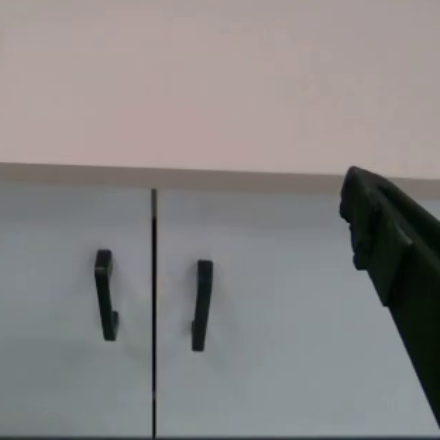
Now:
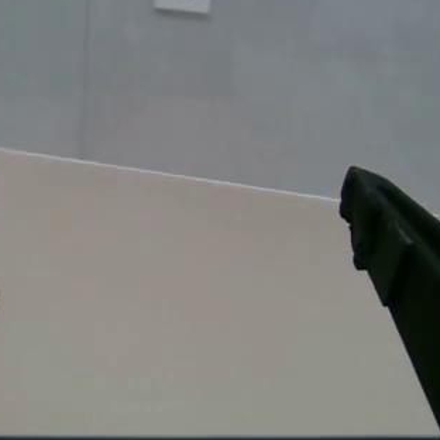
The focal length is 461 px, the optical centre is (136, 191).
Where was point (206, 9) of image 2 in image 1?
out of view
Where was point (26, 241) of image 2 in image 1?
[12, 6]
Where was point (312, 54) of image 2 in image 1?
out of view
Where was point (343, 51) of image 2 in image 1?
out of view
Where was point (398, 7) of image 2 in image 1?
out of view
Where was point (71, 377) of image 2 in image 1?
[78, 80]
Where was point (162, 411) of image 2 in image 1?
[177, 90]
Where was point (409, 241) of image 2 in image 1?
on the gripper
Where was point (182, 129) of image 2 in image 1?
out of view
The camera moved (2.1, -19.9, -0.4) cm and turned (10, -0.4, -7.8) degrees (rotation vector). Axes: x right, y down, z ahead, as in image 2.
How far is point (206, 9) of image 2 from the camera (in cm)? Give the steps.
Match in image 1: out of view, so can't triangulate
Depth by eye ~ 66.7 cm
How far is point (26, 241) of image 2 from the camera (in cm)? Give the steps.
Match in image 1: (12, 6)
Lens distortion: small
Corrected for the turn = (12, 6) rotated by (-10, 0.4, 7.8) degrees = (42, 80)
Parallax in y = 80 - 241 = -161 px
Pixels from centre = 80 - 191 = -111 px
Depth = (focal length * move down - pixels from centre * move ahead) / parallax = (461 * (-19.9) - (-111) * (-0.4)) / (-161) = (-9173.9 - 44.4) / (-161) = -9218.3 / (-161) = 57.3 cm
